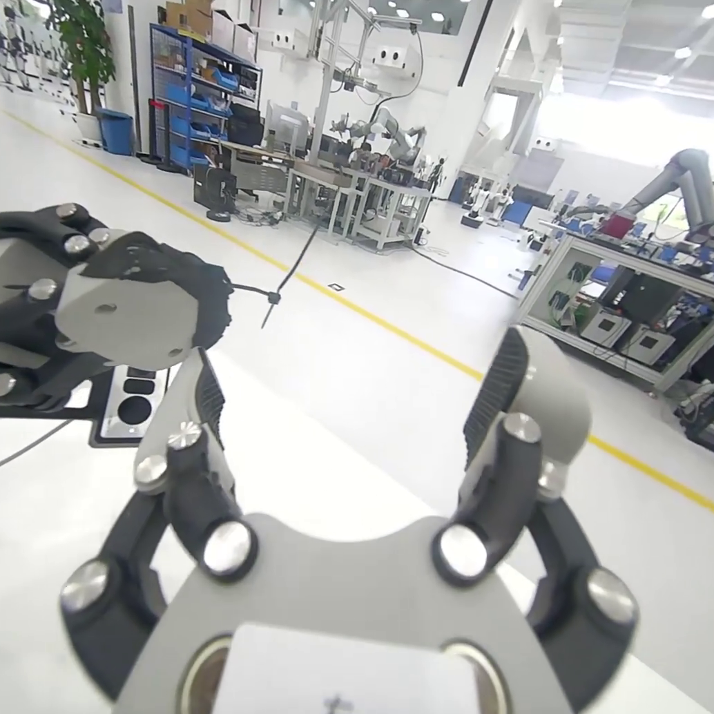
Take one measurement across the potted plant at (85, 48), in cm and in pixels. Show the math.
Actual span: about 50.0 cm
Edge pixels: (66, 53), (110, 43)
Span in the image = sqrt((110 - 66)^2 + (53 - 43)^2) = 45 px
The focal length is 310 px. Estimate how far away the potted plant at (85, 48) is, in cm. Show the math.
Depth = focal length * actual span / span in the image = 310 * 50.0 / 45 = 344.4 cm
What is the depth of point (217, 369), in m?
0.573
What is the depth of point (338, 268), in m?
3.065
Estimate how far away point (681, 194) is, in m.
2.482
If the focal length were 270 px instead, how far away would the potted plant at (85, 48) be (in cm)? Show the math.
Depth = focal length * actual span / span in the image = 270 * 50.0 / 45 = 300.0 cm
